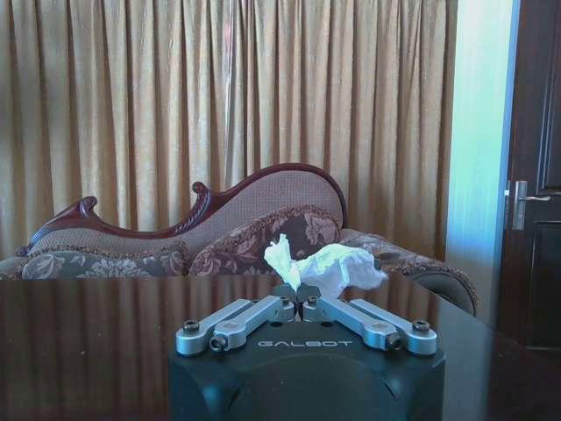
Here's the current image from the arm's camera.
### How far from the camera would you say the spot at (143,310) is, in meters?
0.49

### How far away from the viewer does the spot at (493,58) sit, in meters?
1.76

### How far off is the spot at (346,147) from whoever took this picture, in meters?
2.46

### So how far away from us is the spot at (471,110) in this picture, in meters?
1.95

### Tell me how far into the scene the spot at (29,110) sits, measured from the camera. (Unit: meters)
2.15

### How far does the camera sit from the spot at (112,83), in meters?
2.20

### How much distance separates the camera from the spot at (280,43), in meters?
2.35

